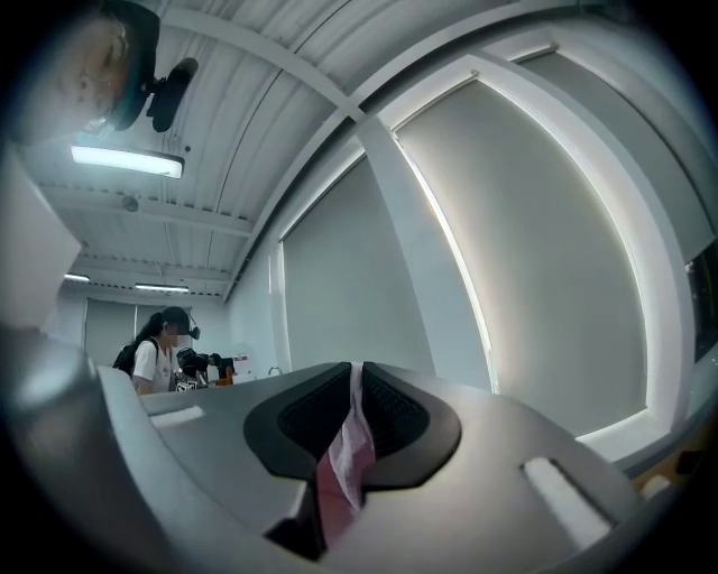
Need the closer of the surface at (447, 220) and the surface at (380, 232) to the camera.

the surface at (447, 220)

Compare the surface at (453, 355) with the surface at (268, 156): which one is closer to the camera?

the surface at (453, 355)

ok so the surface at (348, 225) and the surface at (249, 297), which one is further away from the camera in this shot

the surface at (249, 297)

